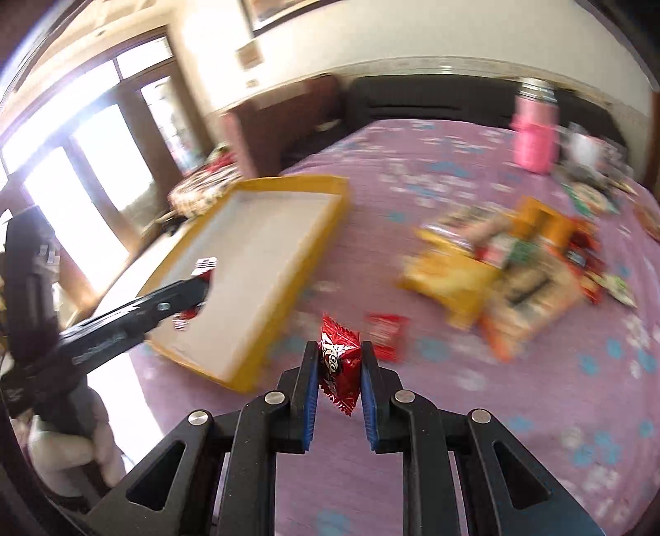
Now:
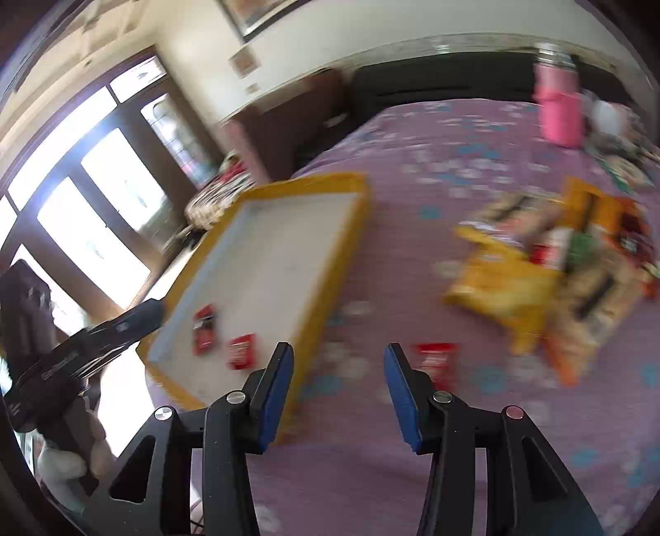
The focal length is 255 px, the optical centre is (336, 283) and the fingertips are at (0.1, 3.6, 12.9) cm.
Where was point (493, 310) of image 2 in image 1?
[435, 291]
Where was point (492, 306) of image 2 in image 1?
[435, 287]
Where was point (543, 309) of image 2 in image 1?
[480, 295]
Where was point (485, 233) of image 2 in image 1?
[439, 235]
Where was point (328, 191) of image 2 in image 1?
[311, 191]
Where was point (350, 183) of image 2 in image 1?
[332, 185]
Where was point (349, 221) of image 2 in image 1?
[326, 218]
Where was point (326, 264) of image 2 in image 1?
[301, 251]
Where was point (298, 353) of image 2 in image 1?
[273, 319]
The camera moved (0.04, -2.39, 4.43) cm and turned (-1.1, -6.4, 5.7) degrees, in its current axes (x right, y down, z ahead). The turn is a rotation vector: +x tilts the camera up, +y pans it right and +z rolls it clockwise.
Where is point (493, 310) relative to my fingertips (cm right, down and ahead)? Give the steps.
Match in image 1: (435, 291)
Lens distortion: too large to triangulate
Estimated depth ≈ 14.2 cm
Right of the camera ≈ 10.2 cm
Down from the camera ≈ 1.8 cm
From the fingertips = (right, down, depth) - fingertips = (10.2, 1.8, 14.2) - (0.1, 3.6, 12.9) = (10.1, -1.8, 1.3) cm
Between the fingers? no
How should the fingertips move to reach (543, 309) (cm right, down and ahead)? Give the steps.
Match in image 1: (480, 295)
Lens distortion: too large to triangulate
Estimated depth ≈ 12.6 cm
Right of the camera ≈ 13.6 cm
Down from the camera ≈ 1.7 cm
From the fingertips = (right, down, depth) - fingertips = (13.6, 1.7, 12.6) - (0.1, 3.6, 12.9) = (13.5, -1.9, -0.3) cm
Between the fingers? no
